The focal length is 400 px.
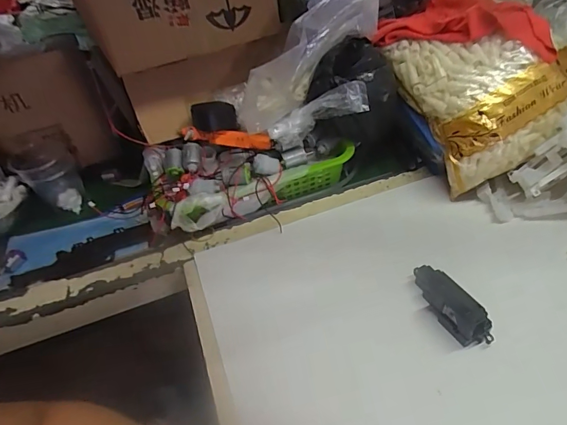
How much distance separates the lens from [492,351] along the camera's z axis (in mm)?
364

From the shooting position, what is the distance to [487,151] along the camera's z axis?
458 millimetres

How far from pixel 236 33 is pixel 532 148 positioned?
39.7 cm

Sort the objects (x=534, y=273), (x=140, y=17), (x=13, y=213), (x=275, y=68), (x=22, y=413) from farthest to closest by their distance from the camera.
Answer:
1. (x=13, y=213)
2. (x=275, y=68)
3. (x=140, y=17)
4. (x=534, y=273)
5. (x=22, y=413)

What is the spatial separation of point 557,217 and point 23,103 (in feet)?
2.304

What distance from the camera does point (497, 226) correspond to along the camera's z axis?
1.552 ft

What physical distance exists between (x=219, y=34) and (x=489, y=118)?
343mm

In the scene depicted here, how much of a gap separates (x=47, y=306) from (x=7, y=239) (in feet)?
0.476

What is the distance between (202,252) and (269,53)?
0.929 ft

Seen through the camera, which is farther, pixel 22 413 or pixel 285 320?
pixel 285 320

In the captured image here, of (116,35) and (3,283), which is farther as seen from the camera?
(3,283)

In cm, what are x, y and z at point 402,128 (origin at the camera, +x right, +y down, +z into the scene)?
(18.0, -12.6, 58.2)

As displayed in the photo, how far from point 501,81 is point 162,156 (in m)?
0.433

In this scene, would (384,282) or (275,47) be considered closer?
(384,282)

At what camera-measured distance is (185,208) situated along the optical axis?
496 millimetres

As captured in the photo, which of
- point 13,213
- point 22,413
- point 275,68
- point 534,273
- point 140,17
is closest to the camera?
point 22,413

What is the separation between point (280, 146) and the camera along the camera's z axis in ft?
1.749

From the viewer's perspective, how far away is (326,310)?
44.2 centimetres

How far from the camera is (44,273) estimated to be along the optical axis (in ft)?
1.727

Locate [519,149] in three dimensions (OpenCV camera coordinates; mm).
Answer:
(291, -78, 459)

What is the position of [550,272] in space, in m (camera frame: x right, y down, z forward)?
(0.302, 0.067, 0.410)

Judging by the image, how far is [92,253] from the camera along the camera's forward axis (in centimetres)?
53.9

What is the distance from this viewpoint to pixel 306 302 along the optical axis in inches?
17.73
